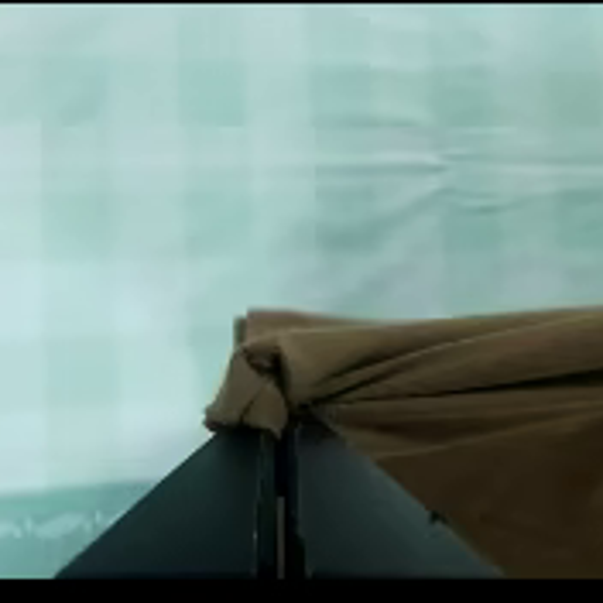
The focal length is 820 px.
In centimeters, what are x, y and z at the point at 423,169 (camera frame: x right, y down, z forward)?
(7.3, -7.9, 49.4)

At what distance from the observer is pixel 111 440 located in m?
0.43

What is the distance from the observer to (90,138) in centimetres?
45.7

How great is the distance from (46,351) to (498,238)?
269 mm

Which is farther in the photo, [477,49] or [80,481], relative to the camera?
[477,49]

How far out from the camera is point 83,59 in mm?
464

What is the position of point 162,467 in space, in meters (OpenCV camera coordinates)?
(-0.073, 0.088, 0.435)

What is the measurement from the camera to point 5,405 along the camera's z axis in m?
0.42

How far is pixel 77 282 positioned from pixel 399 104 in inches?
8.57

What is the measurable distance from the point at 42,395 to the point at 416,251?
0.22 m

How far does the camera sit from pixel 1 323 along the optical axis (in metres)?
0.43

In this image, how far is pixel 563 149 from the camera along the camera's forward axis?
515 mm

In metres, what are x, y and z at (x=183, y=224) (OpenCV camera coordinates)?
(-0.066, -0.043, 0.459)

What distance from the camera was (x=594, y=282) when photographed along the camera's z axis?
504 millimetres

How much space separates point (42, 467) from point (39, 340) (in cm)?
6.6

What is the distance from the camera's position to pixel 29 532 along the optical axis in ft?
1.37

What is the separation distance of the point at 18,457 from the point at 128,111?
0.651 ft

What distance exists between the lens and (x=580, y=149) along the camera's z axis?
0.52 metres

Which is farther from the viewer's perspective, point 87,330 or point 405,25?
point 405,25

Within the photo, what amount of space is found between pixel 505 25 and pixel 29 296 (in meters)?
0.33
